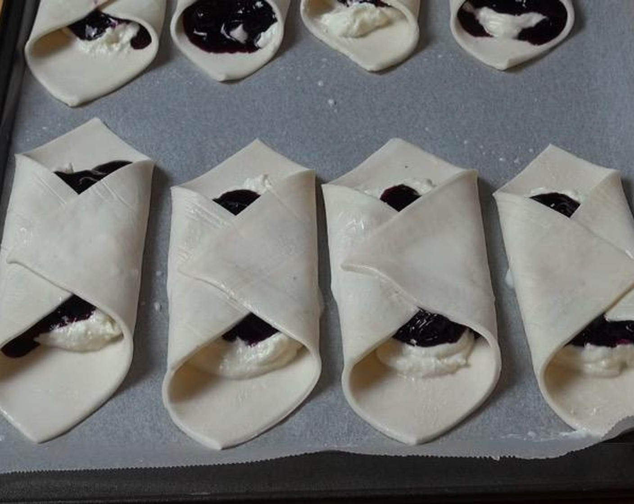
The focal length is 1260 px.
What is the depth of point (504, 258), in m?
0.527
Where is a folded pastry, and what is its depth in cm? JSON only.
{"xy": [242, 298], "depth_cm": 48.6}
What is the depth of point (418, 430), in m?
0.480
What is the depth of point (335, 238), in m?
0.517
